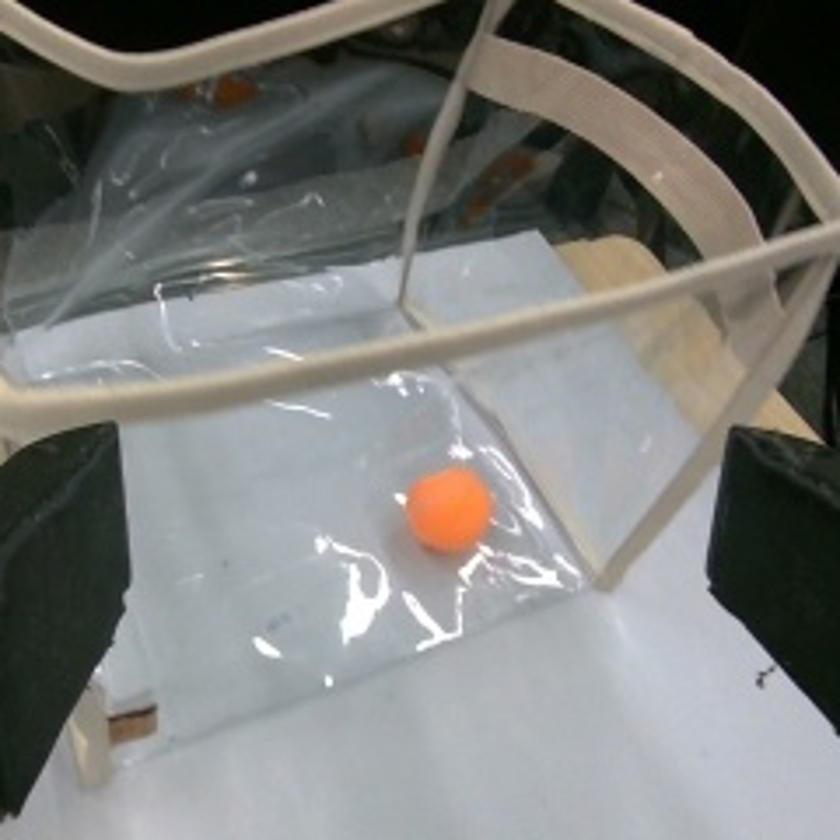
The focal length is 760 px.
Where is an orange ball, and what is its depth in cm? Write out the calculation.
Pixel: (446, 509)
Endpoints: (407, 509), (491, 509)
Span in pixels = 491 - 407 = 84 px
Physical span ≈ 4.1 cm
Distance from the camera = focal length · physical span / span in pixels = 760 · 4.1 / 84 = 37.1 cm
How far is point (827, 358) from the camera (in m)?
1.410
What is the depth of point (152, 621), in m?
0.330
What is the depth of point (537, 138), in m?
0.376
